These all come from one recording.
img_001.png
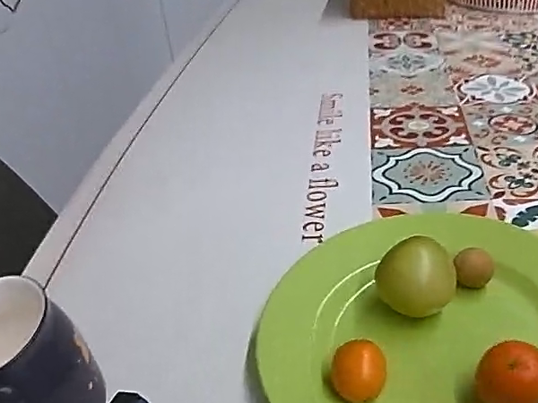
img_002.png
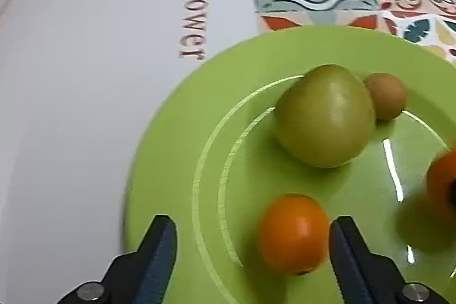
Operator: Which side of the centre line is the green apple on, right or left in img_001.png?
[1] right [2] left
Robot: [1]
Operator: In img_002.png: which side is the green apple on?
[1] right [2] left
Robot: [1]
